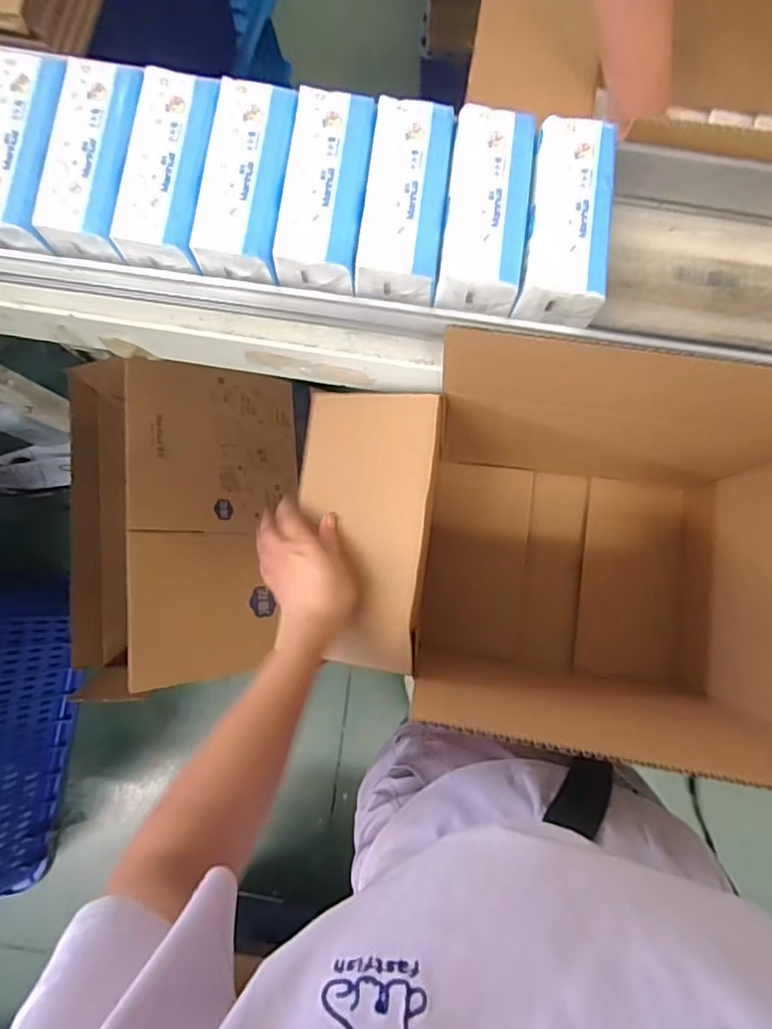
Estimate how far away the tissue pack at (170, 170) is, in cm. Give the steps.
Edge pixels: (175, 72), (151, 267)
True span ≈ 15.0 cm
Span in the image = √((175 − 151)² + (267 − 72)²) = 196 px
Focal length ≈ 570 px
Depth = focal length × true span ÷ span in the image = 570 × 15.0 ÷ 196 = 43.6 cm
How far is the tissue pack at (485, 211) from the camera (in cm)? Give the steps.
Edge pixels: (499, 110), (474, 313)
True span ≈ 15.7 cm
Span in the image = √((499 − 474)² + (313 − 110)²) = 205 px
Depth = focal length × true span ÷ span in the image = 570 × 15.7 ÷ 205 = 43.7 cm
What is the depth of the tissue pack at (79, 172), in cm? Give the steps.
Edge pixels: (97, 61), (74, 258)
True span ≈ 15.2 cm
Span in the image = √((97 − 74)² + (258 − 61)²) = 198 px
Depth = focal length × true span ÷ span in the image = 570 × 15.2 ÷ 198 = 43.8 cm
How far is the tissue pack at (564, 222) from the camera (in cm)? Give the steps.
Edge pixels: (587, 119), (556, 326)
True span ≈ 16.0 cm
Span in the image = √((587 − 556)² + (326 − 119)²) = 209 px
Depth = focal length × true span ÷ span in the image = 570 × 16.0 ÷ 209 = 43.6 cm
